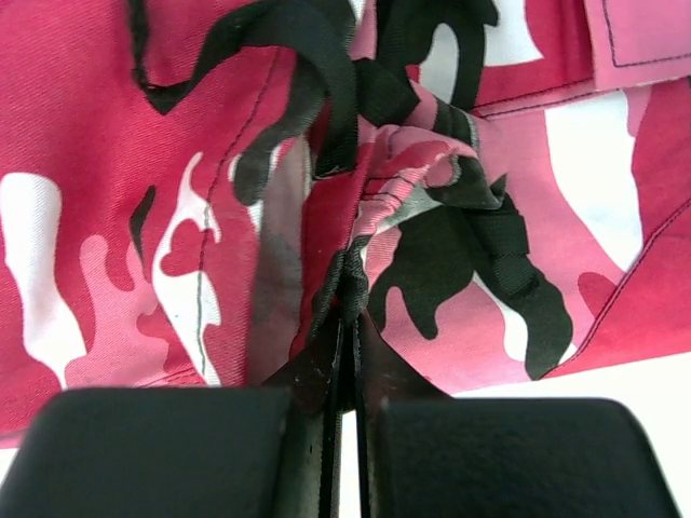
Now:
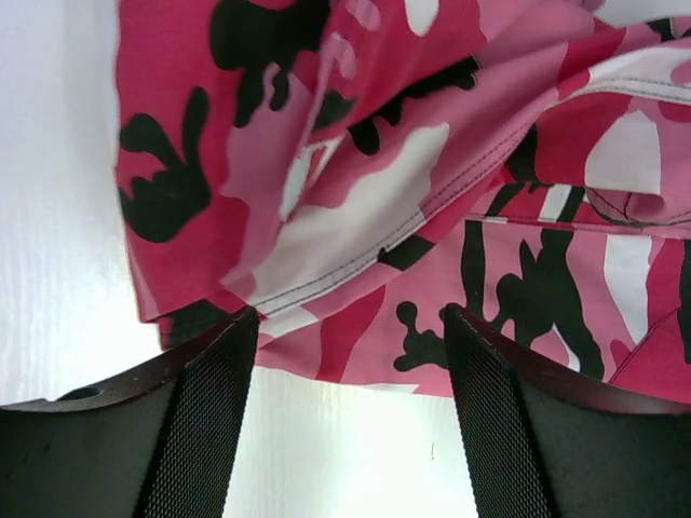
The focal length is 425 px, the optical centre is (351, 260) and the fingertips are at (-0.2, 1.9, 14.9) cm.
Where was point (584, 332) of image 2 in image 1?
[529, 274]
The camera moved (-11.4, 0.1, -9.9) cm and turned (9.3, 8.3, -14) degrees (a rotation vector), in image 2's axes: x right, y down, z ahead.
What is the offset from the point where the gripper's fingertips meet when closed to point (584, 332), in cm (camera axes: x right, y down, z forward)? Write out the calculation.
Same point in image 1: (529, 274)
Lens distortion: small
Without the rotation = (529, 274) rotated by (-9.3, -8.3, 14) degrees = (448, 376)
Parallax in x = 448 - 584 = -136 px
Pixels from centre = 448 - 351 = 97 px
Depth = (focal length · move right - pixels from centre · move ahead) / parallax = (425 · (-11.4) - 97 · (-9.9)) / (-136) = (-4845 - (-960.3)) / (-136) = -3884.7 / (-136) = 28.6 cm
Right of the camera ≈ 15.9 cm
Down from the camera ≈ 4.9 cm
Offset = (right, down, depth) - fingertips = (15.9, 4.9, 28.6) - (-0.2, 1.9, 14.9) = (16.1, 3.0, 13.7) cm
Is that point where the fingertips would close? no
